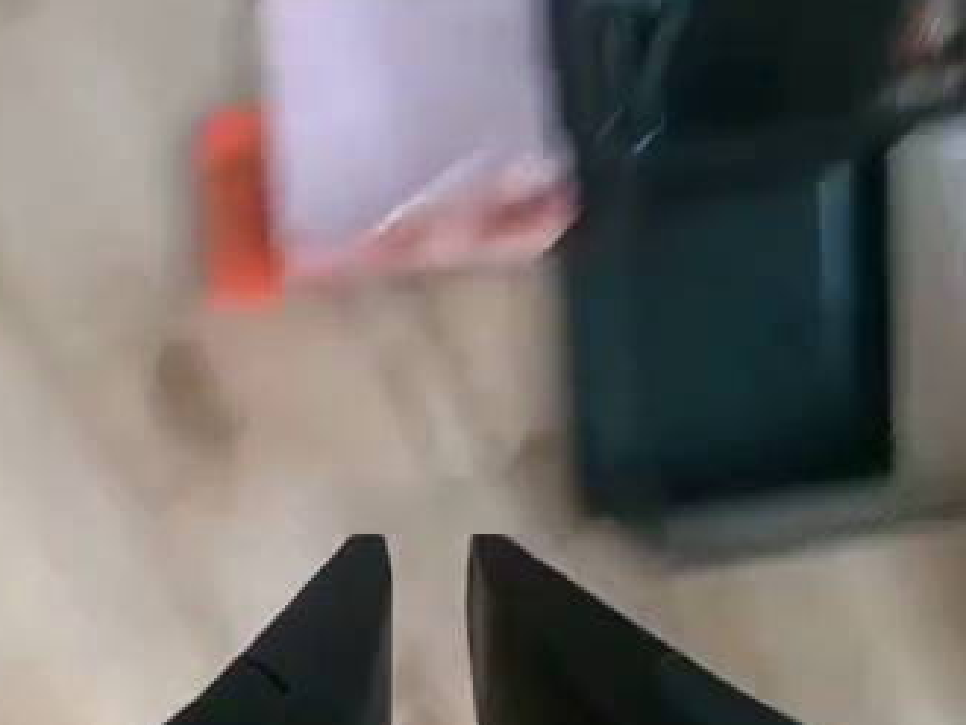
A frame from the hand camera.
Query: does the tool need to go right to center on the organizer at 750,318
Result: yes
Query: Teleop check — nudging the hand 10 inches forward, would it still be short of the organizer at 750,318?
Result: no
